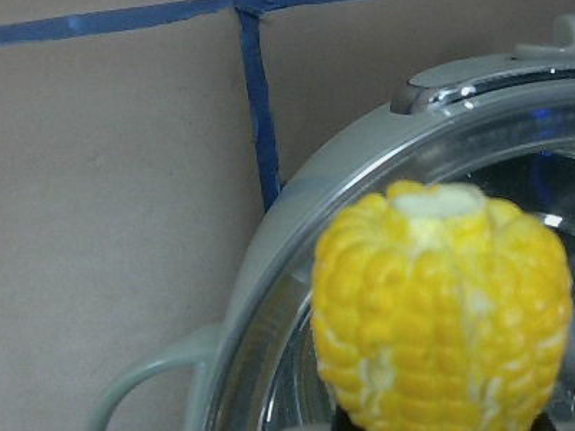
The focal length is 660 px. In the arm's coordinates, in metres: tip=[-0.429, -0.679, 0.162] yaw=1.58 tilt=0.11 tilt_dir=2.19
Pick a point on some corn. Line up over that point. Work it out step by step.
Corn: at (442, 285)
Where the gripper would land: (429, 396)
Offset right in the image ≈ -0.003 m
Offset up in the image ≈ 0.036 m
Image right, in the arm's axes = (cos(yaw), sin(yaw)) = (cos(1.58), sin(1.58)) = (-0.009, 1.000)
Image up, in the arm's axes = (-sin(yaw), cos(yaw)) = (-1.000, -0.009)
Move = offset right * image right + offset up * image up = -0.003 * (-0.009, 1.000) + 0.036 * (-1.000, -0.009) = (-0.036, -0.003) m
Target = tip + move = (-0.429, -0.679) + (-0.036, -0.003) = (-0.465, -0.682) m
Length of the move = sqrt((-0.036)^2 + (-0.003)^2) = 0.036 m
Already lined up (within 0.02 m)? 0.036 >= 0.02, so no
